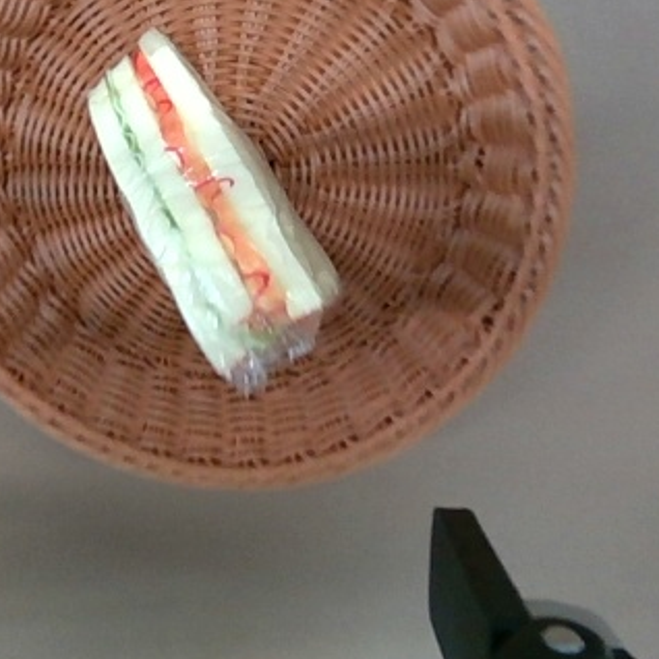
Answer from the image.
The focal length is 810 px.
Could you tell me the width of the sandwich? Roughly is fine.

Around 57 millimeters.

